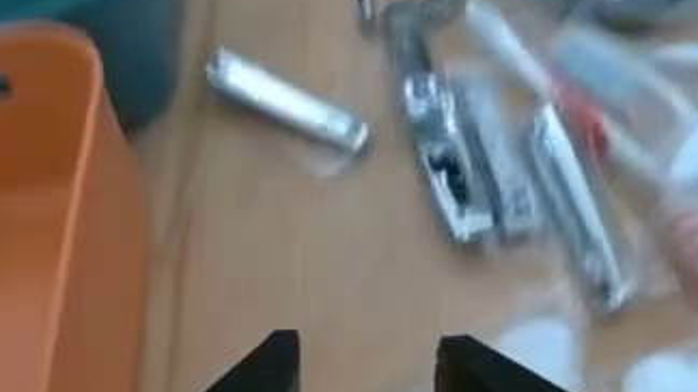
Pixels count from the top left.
Question: How far is the point at (255, 328) from the point at (380, 360), in centimetres?
Answer: approximately 4.7 cm

Question: Distance of the point at (52, 205) from the lens, in centimetres?
Answer: approximately 28.7 cm

Question: Let me know the depth of the point at (419, 268). (Unit: centimetres)
Answer: approximately 25.3 cm

